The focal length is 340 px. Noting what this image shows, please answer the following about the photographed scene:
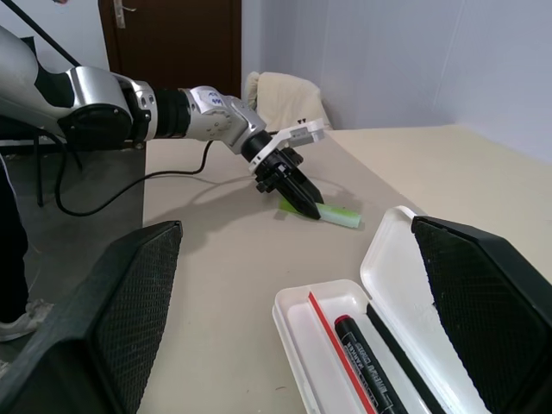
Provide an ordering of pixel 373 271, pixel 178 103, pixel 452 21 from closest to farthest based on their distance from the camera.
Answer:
pixel 373 271 < pixel 178 103 < pixel 452 21

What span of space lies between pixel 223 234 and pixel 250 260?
0.188 ft

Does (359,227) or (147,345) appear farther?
(359,227)

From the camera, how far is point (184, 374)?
0.254 meters

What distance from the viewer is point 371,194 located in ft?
1.698

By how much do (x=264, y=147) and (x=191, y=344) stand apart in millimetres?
257

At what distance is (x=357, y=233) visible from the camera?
0.426m

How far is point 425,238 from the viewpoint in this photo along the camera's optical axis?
95 millimetres

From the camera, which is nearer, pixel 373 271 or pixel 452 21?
pixel 373 271

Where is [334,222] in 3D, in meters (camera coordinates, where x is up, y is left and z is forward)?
(-0.023, -0.079, 0.442)

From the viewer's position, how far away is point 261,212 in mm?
455

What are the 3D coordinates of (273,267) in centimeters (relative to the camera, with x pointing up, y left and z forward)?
(-6.7, 0.0, 36.4)

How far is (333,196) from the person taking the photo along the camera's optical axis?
50.8 cm

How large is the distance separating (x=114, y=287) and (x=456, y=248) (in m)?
0.075

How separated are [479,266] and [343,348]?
8.87 inches

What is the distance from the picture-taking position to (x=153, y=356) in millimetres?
77

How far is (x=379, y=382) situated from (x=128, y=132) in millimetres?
322

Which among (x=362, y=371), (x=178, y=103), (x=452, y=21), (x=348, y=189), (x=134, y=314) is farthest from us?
(x=452, y=21)

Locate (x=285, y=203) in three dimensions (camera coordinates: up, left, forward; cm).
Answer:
(0.2, -1.6, 47.7)

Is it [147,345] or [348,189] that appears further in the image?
[348,189]

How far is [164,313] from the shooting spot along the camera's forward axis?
0.085 m

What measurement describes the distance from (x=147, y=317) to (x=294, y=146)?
0.395 metres

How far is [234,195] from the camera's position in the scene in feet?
1.608
